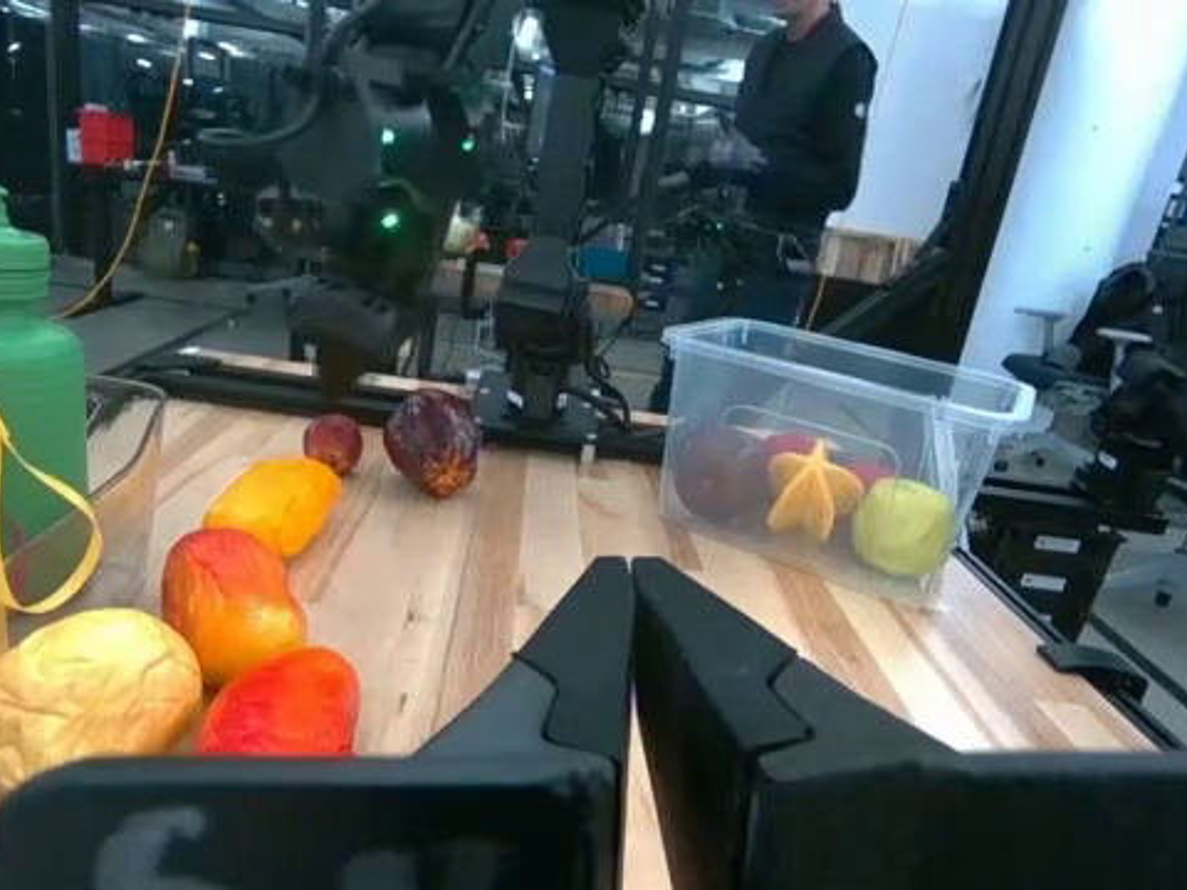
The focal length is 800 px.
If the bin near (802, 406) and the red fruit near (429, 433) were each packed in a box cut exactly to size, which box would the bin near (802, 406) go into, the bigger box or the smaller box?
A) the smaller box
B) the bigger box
B
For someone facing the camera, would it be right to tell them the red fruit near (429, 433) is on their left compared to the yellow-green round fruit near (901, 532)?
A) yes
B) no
B
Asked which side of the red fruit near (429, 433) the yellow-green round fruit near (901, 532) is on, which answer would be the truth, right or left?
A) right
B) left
A
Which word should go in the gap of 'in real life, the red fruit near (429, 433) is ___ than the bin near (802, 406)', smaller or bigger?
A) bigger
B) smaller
B
